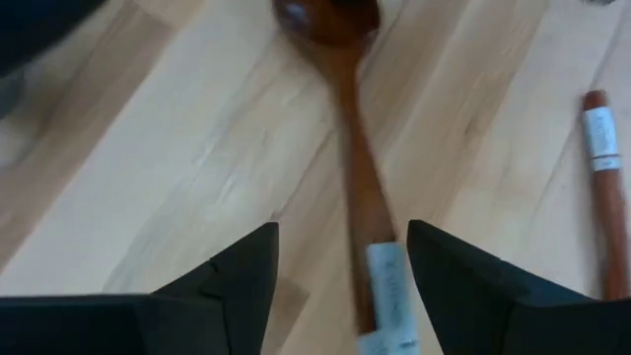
Imagine arms parked at each side of the frame. Which arm, left or right, would need to stretch more to reach the plain wooden handle @ (607, 177)?
Answer: left
If the arm must stay on the far side of the plain wooden handle @ (607, 177) from the dark wooden spoon @ (331, 25), which side of the plain wooden handle @ (607, 177) should it be on, left or right?
Answer: right
